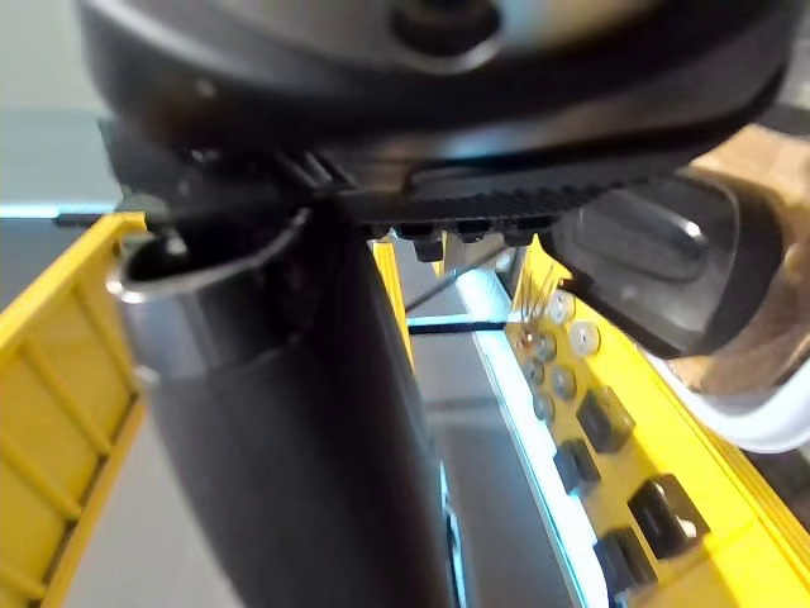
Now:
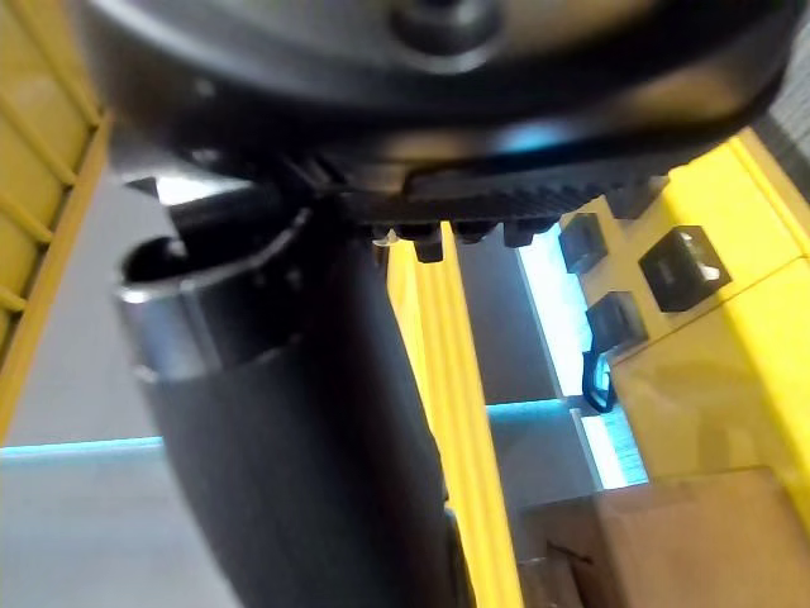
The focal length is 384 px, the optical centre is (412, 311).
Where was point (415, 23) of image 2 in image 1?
on the gripper
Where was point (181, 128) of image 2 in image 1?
on the gripper
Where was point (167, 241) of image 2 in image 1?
on the gripper
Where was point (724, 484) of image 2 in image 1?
out of view
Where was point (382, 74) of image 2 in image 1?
on the gripper
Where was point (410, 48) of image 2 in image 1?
on the gripper
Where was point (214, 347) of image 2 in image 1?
on the gripper
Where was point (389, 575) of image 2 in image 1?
on the gripper
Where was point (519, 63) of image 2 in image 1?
on the gripper
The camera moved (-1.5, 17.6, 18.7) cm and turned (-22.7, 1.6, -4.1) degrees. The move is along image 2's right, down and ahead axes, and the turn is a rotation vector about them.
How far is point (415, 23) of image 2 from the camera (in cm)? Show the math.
In image 1: it moves with the camera, so can't triangulate
Estimated depth ~ 4.3 cm
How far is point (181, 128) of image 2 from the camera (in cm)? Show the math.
In image 1: it moves with the camera, so can't triangulate
Estimated depth ~ 5.1 cm
